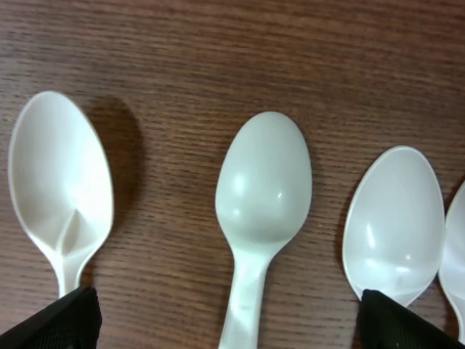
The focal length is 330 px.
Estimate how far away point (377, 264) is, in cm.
12.5
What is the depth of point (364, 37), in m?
0.117
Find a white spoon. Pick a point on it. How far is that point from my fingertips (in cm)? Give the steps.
Where the fingertips would meet: at (227, 303), depth ≈ 9.5 cm
White spoon: at (59, 174), depth ≈ 11.6 cm
Ahead = object depth - fingertip depth = 11.6 - 9.5 = 2.1 cm
Right of the fingertips ≈ -5.9 cm
Down from the fingertips ≈ -3.7 cm
Total distance = sqrt(ahead^2 + right^2 + down^2) = sqrt(2.1^2 + (-5.9)^2 + (-3.7)^2) = 7.3 cm
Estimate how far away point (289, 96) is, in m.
0.121
